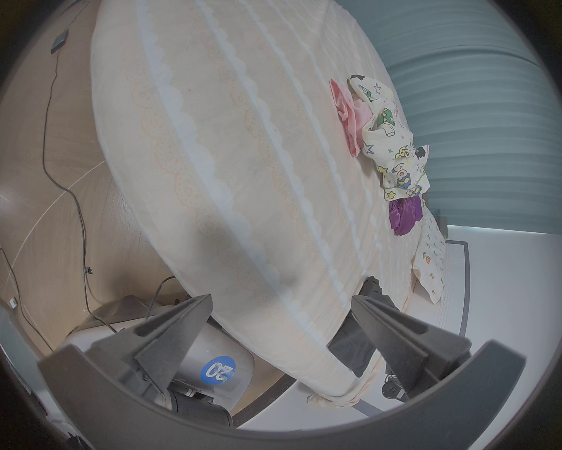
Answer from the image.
Measured point to point, the surface at (207,214) and the surface at (331,265) are 17.0cm apart.
The camera is separated from the surface at (274,215) by 14.2cm.
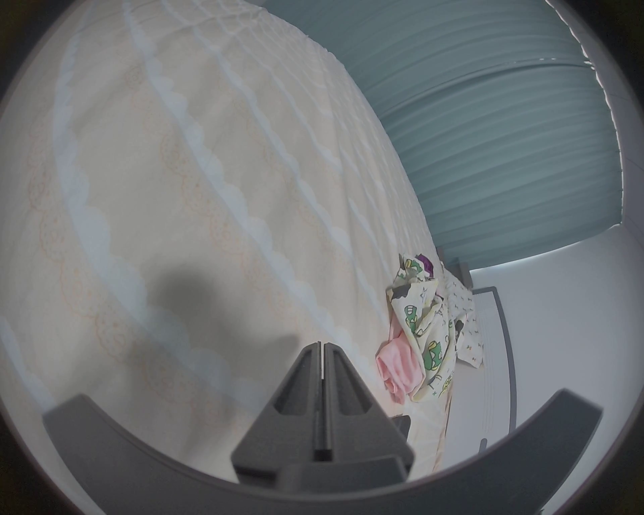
Measured point to point, the surface at (371,288) and the surface at (361,132) are 38.5cm apart.
The camera is separated from the surface at (377,129) by 60.1cm.
